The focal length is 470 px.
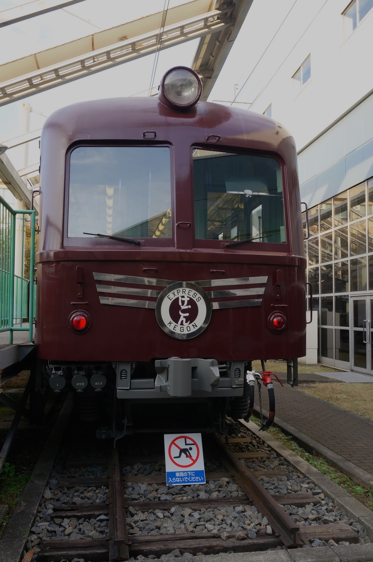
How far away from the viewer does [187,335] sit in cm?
400

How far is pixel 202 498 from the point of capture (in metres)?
3.81

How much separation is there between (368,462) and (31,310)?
12.3 feet

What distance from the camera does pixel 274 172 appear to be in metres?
4.61

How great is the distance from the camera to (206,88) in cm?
1082

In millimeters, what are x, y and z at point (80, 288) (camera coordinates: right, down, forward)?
(-884, 65, 3949)

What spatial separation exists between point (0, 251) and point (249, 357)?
2567 mm

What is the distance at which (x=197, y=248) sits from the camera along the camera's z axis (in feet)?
13.7

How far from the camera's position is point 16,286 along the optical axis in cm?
738

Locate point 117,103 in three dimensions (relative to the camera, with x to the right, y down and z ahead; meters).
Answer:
(-0.64, -1.65, 4.39)

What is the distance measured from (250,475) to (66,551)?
5.49ft

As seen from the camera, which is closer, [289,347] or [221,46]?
[289,347]

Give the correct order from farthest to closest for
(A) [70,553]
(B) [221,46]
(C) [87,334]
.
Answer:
(B) [221,46]
(C) [87,334]
(A) [70,553]

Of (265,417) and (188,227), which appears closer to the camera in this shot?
(188,227)

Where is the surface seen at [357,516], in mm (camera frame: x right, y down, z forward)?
(1249, 1715, 3455)

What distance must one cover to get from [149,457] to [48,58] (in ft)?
24.4

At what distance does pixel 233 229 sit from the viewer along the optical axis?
4379 millimetres

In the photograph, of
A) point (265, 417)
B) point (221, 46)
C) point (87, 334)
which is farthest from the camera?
point (221, 46)

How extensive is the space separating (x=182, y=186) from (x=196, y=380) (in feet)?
5.57

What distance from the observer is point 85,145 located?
4.29 metres

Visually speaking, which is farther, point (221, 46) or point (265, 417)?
point (221, 46)

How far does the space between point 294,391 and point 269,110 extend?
13.4 meters

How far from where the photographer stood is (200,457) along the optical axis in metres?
4.21
